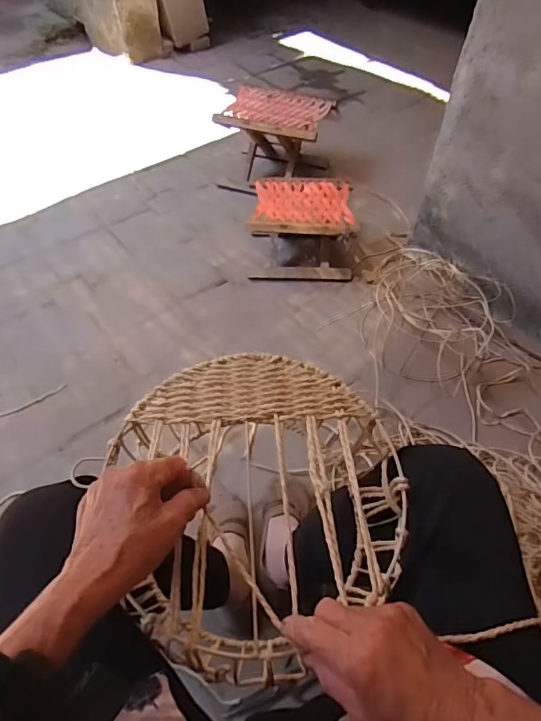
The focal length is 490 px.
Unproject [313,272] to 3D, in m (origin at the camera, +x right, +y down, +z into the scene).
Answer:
(0.119, -0.246, 1.365)

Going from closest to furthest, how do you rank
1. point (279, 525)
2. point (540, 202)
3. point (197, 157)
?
1. point (279, 525)
2. point (540, 202)
3. point (197, 157)

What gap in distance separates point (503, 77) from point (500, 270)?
436 millimetres

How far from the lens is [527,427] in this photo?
1.096 m

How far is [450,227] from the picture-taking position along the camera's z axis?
4.251 ft

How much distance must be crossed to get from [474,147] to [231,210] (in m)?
0.722

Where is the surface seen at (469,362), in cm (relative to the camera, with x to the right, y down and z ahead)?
(47.8, 0.5, 118.3)

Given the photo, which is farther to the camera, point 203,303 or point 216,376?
point 203,303

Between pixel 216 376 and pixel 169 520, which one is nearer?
pixel 169 520

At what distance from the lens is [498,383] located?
3.842ft

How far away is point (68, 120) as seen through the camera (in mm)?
2017

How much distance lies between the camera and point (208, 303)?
51.76 inches

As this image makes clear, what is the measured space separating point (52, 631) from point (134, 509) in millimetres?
85

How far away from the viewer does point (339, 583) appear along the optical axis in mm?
411

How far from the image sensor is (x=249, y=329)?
4.177 feet

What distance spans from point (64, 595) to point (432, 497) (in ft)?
1.057

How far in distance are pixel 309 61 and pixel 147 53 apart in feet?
2.553

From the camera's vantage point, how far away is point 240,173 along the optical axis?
1706mm

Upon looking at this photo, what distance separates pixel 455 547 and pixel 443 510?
35mm

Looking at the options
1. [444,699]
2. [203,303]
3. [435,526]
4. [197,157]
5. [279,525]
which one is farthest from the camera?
[197,157]

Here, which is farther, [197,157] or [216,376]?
[197,157]

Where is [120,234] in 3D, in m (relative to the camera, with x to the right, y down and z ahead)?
(-0.454, -0.383, 1.490)

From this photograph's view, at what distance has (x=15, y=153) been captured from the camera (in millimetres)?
1829
